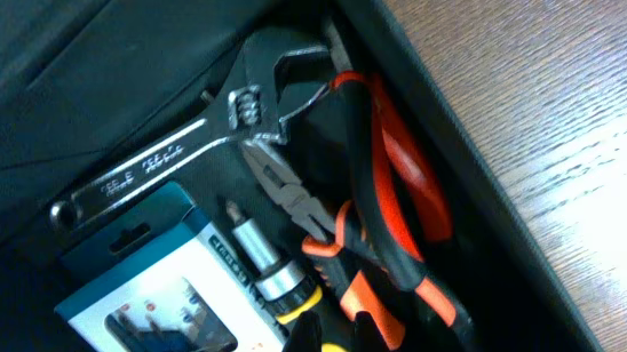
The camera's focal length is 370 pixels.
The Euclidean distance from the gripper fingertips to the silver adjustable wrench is 10.1 cm.
